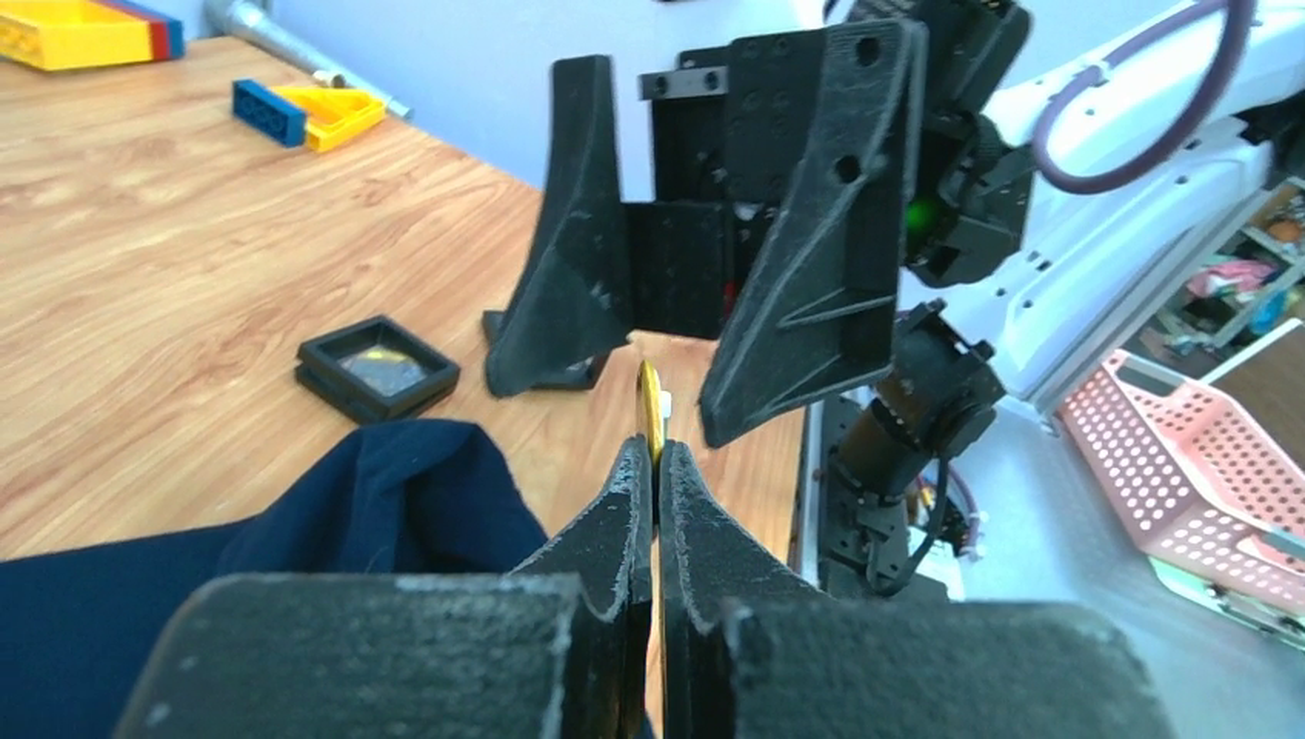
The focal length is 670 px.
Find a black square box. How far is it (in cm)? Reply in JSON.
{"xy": [368, 368], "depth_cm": 40.6}
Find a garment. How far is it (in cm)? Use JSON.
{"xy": [405, 504], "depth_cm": 26.2}
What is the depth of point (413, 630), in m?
0.03
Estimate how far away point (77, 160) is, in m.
0.47
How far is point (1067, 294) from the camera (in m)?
0.42
